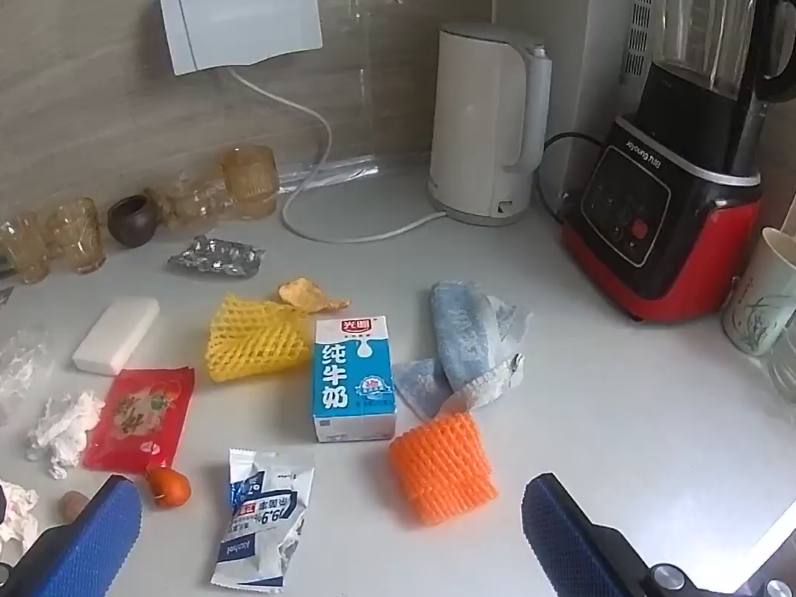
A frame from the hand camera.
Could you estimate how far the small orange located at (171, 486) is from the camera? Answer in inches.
13.0 inches
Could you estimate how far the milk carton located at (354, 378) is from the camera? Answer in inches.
14.5 inches
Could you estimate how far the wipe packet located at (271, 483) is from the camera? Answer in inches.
13.1 inches
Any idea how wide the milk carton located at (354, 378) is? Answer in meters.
0.063 meters
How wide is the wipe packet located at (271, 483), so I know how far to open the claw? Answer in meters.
0.052 meters
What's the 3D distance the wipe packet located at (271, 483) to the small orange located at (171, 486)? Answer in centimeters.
7.8 centimeters
